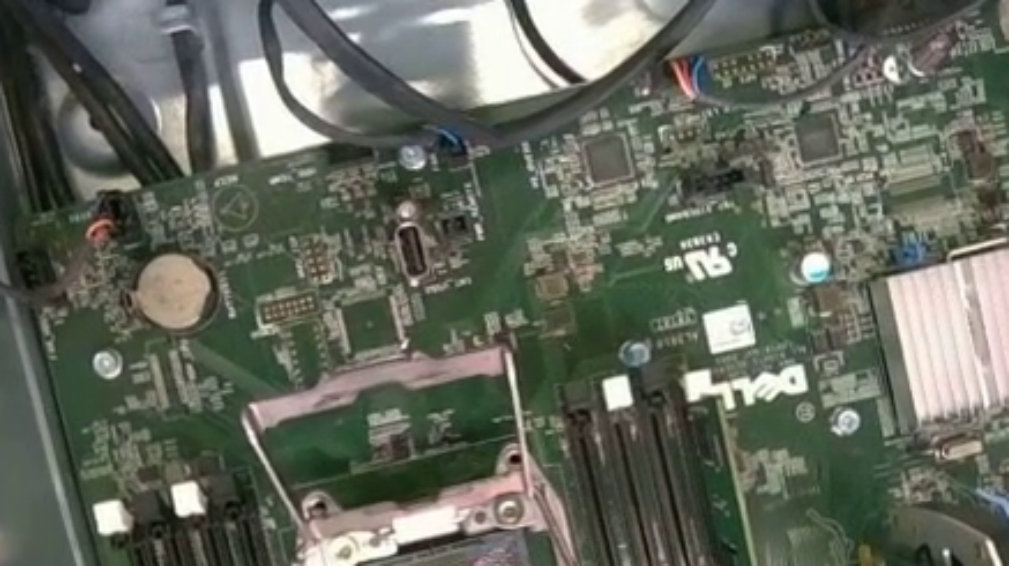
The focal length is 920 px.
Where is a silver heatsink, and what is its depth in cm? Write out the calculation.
Location: (973, 338)
Opposite edges: (954, 261), (988, 412)
Span in pixels = √((988 − 954)² + (412 − 261)²) = 155 px
True span ≈ 4.3 cm
Distance from the camera = focal length × true span / span in pixels = 920 × 4.3 / 155 = 25.5 cm
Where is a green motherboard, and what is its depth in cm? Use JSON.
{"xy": [643, 315], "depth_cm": 25.6}
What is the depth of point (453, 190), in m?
0.252
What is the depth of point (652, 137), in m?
0.253
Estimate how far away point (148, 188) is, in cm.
25.0
